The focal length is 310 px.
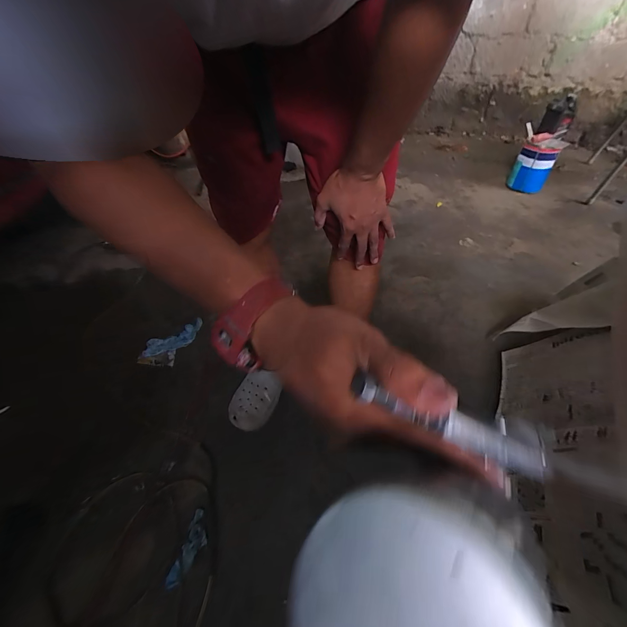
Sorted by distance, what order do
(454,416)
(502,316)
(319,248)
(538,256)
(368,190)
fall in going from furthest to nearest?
(319,248), (538,256), (502,316), (368,190), (454,416)

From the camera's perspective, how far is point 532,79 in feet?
6.369

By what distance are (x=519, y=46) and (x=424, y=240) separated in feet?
5.270

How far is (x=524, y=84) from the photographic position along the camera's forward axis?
77.74 inches

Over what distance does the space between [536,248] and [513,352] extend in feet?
2.109

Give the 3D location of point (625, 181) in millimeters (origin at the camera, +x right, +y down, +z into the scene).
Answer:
(1661, -700, 1632)

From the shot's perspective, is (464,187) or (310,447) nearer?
(310,447)

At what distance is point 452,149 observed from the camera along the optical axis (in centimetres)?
200.9

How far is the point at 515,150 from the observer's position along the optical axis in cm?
217.0

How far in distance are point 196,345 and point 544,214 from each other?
1.619 m

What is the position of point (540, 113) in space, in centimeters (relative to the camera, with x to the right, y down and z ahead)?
(149.2, -131.2, 201.2)

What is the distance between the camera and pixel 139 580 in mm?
597

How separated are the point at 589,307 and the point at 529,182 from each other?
1149 mm

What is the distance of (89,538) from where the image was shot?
67.5cm

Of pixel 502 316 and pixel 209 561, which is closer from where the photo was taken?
pixel 209 561

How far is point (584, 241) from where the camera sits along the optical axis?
1226 millimetres

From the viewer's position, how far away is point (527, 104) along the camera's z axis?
202.2 centimetres

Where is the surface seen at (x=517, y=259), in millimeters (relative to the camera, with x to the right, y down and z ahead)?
(825, -219, 1239)

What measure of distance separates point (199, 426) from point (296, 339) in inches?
28.13

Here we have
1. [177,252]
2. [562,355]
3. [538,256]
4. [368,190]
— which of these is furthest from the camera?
[538,256]

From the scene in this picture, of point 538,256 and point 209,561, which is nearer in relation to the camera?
point 209,561

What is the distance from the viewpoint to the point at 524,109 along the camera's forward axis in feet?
6.709

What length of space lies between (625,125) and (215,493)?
2.873 meters
